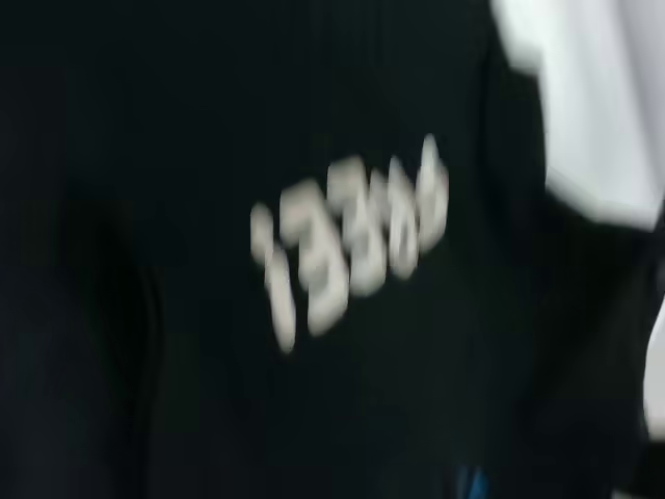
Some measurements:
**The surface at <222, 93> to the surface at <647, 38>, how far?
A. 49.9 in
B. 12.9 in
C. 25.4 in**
C

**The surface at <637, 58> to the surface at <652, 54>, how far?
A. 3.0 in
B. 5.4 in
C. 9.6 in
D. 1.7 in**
D

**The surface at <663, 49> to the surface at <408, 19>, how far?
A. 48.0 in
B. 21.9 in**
B

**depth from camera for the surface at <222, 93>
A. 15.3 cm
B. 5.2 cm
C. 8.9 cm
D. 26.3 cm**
D

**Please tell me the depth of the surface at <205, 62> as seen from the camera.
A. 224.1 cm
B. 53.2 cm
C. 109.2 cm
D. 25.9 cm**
D

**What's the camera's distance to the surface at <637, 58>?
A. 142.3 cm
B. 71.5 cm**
B

